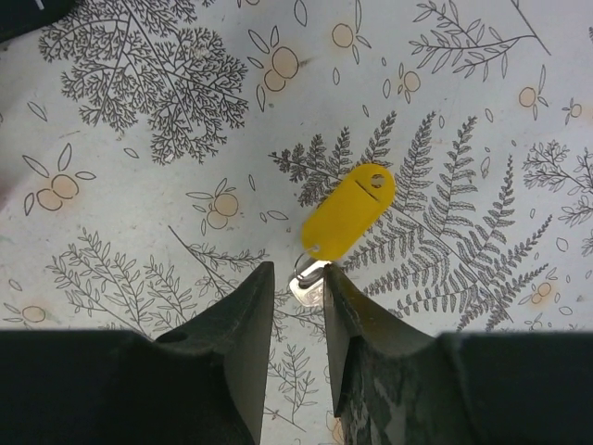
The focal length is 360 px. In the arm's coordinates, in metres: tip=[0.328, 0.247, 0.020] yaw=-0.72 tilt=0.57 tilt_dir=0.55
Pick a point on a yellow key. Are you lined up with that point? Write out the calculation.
Yellow key: at (365, 194)
Where the gripper would land: (292, 257)
Offset right in the picture ≈ 0.031 m
Offset up in the picture ≈ 0.028 m
Picture right, in the arm's axes = (cos(yaw), sin(yaw)) = (cos(-0.72), sin(-0.72)) = (0.752, -0.659)
Picture up, in the arm's axes = (-sin(yaw), cos(yaw)) = (0.659, 0.752)
Move = offset right * picture right + offset up * picture up = 0.031 * (0.752, -0.659) + 0.028 * (0.659, 0.752) = (0.042, 0.001) m
Goal = tip + move = (0.328, 0.247) + (0.042, 0.001) = (0.370, 0.248) m
Distance to move = sqrt(0.042^2 + 0.001^2) = 0.042 m
Lined up (within 0.02 m)? 0.042 >= 0.02, so no
